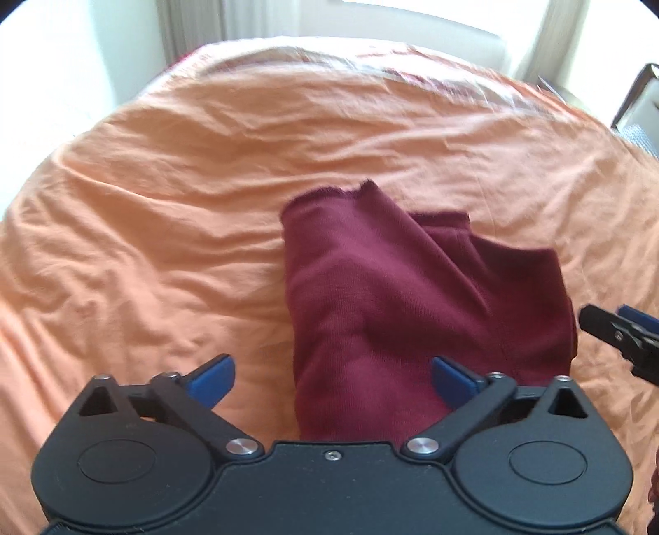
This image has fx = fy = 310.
Is pixel (263,311) set back farther from the camera than pixel (437,298)? True or false?
=> true
Where in the image do you see the orange bedsheet, and how far from the camera (in millimetres)?
=> (165,206), 316 millimeters
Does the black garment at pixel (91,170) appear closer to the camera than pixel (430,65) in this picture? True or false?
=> not in the image
Tell me if pixel (320,99) is nearer to the camera than 300 millimeters. True or false?
=> false
